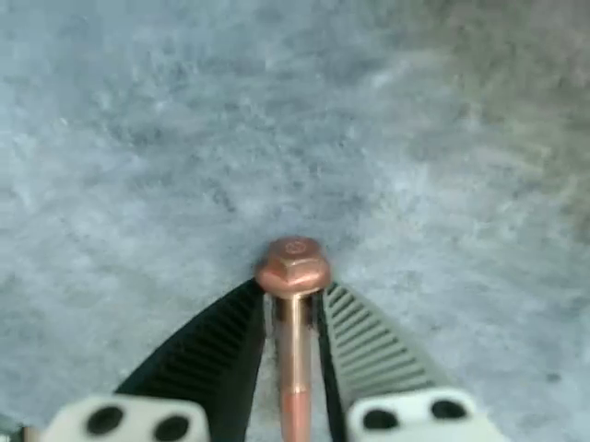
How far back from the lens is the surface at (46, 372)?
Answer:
The range from the camera to the surface at (46, 372) is 13.7 cm.
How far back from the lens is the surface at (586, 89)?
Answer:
The range from the camera to the surface at (586, 89) is 9.8 cm.
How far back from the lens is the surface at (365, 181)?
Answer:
The range from the camera to the surface at (365, 181) is 10.8 cm.
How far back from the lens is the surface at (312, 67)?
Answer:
The range from the camera to the surface at (312, 67) is 9.7 cm.
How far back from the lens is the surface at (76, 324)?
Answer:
The range from the camera to the surface at (76, 324) is 12.9 cm.
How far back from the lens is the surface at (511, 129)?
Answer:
The range from the camera to the surface at (511, 129) is 10.2 cm.
